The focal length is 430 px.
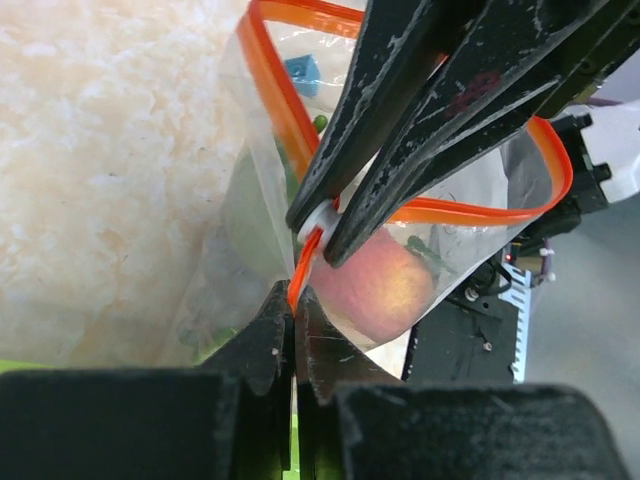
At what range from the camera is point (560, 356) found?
0.476m

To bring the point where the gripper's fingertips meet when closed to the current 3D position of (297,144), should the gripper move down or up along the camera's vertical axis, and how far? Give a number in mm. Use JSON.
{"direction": "up", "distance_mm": 51}

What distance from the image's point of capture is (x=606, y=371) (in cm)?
49.4

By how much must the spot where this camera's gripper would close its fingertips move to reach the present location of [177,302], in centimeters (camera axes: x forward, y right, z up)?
(18.9, -10.5, -3.1)

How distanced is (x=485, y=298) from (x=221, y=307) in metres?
0.270

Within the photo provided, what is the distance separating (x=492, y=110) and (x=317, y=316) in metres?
0.071

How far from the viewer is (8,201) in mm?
313

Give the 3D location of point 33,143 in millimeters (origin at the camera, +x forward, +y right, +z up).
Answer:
(334, -233, 78)

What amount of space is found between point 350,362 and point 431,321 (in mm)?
361

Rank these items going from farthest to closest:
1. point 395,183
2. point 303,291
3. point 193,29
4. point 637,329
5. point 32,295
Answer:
point 637,329 > point 193,29 > point 32,295 > point 303,291 > point 395,183

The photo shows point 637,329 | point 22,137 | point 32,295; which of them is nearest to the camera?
point 32,295

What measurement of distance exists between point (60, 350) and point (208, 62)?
299 millimetres

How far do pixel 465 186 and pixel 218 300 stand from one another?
0.220 meters

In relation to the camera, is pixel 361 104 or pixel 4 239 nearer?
pixel 361 104

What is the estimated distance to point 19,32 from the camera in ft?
1.181

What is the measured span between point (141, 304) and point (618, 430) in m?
0.498

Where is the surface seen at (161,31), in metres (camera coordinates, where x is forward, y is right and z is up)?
(0.418, -0.158, 0.208)

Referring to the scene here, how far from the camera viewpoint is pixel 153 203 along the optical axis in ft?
1.174

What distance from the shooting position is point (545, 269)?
1.671 feet

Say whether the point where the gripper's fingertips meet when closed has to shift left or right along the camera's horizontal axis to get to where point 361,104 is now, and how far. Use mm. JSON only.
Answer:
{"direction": "right", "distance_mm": 19}

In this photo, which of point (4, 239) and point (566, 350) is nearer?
point (4, 239)

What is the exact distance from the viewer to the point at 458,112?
0.313 ft

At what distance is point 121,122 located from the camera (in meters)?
0.370

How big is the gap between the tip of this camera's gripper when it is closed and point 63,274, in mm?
245

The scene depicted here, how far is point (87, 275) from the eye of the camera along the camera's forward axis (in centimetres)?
31.8

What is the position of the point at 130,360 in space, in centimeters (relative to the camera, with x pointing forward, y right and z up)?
(31.1, -14.1, -8.9)

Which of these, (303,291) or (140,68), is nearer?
(303,291)
